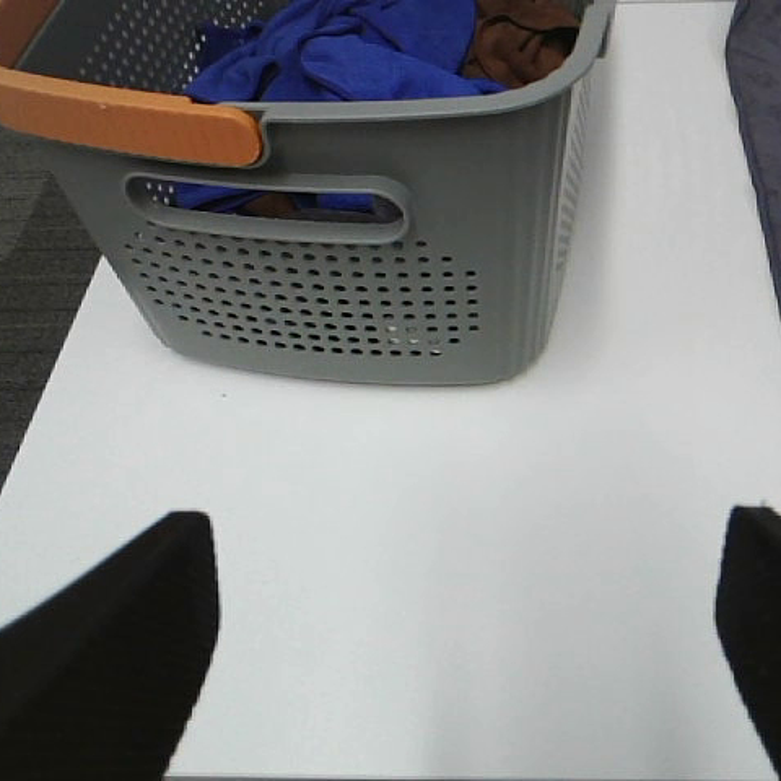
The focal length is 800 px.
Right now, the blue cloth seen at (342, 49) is 0.444 m from the gripper tips.
